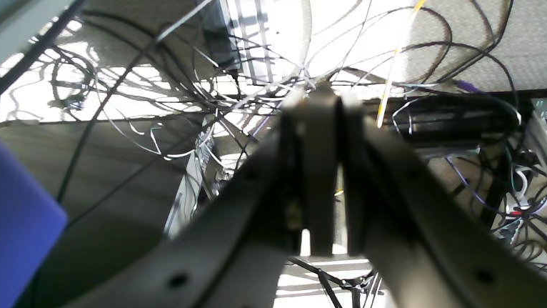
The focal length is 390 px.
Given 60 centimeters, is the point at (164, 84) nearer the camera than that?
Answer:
no
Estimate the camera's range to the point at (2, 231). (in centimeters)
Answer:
13.5
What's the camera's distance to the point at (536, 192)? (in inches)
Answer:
34.1
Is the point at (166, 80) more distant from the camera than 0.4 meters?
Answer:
yes
